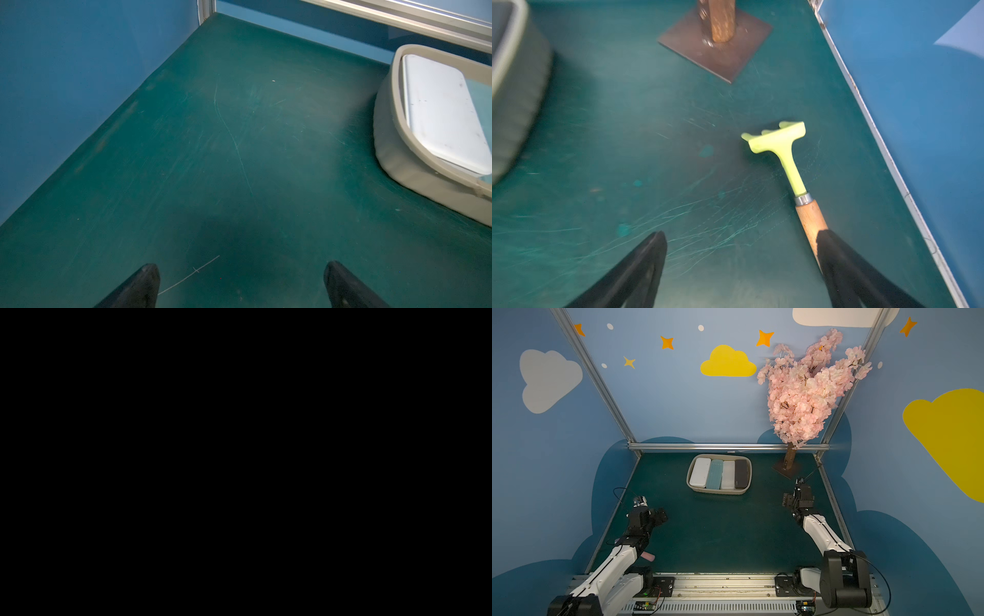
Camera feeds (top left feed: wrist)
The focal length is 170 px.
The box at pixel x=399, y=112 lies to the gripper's right.
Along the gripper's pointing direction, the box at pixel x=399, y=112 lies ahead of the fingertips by 0.14 metres.
